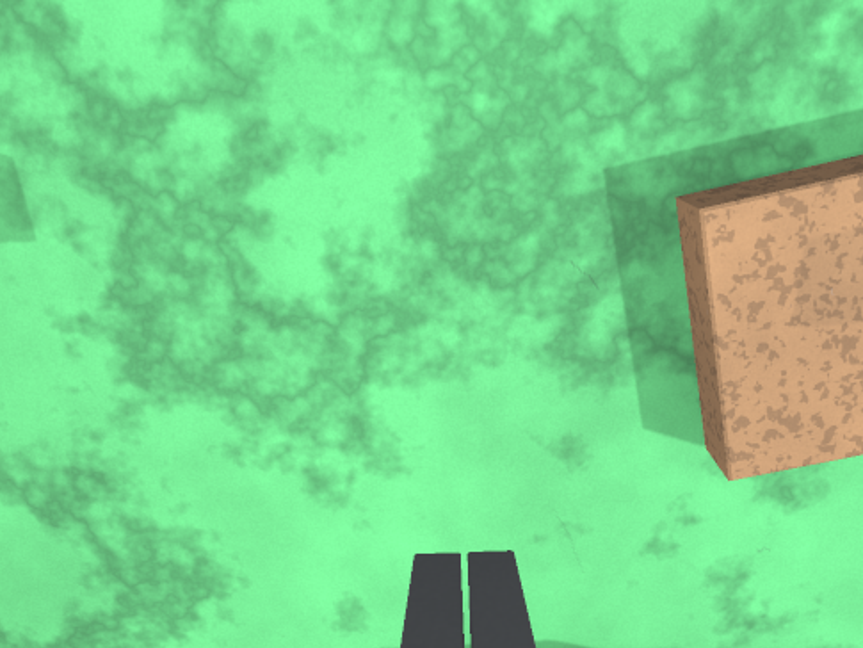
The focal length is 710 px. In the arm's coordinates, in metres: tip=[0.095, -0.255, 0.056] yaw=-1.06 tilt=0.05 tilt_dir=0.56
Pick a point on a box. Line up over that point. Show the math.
Box: pixel (799, 312)
Going straight down, the gripper lands at: (456, 340)
Offset right in the picture: about 0.087 m
Offset up in the picture: about 0.012 m
Picture right, in the arm's axes = (cos(yaw), sin(yaw)) = (cos(-1.06), sin(-1.06)) = (0.489, -0.872)
Picture up, in the arm's axes = (-sin(yaw), cos(yaw)) = (0.872, 0.489)
Move = offset right * picture right + offset up * picture up = 0.087 * (0.489, -0.872) + 0.012 * (0.872, 0.489) = (0.053, -0.070) m
New position = tip + move = (0.095, -0.255) + (0.053, -0.070) = (0.148, -0.325) m
Distance to move = sqrt(0.053^2 + (-0.070)^2) = 0.088 m
Already lined up (within 0.02 m)? 0.088 >= 0.02, so no
